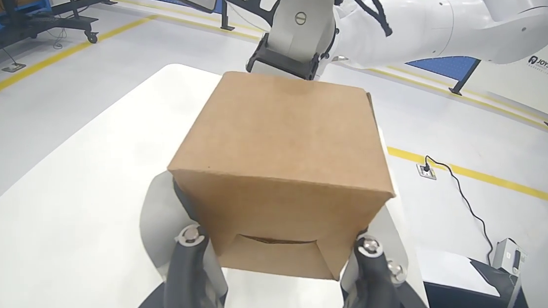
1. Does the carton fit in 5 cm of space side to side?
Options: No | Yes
No
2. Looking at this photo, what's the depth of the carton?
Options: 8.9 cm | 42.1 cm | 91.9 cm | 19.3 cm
8.9 cm
